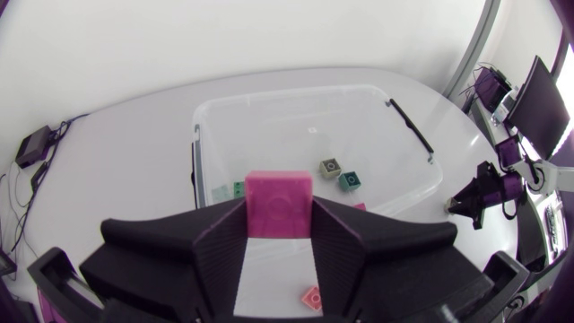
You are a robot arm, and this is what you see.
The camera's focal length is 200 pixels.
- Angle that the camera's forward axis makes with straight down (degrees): 35
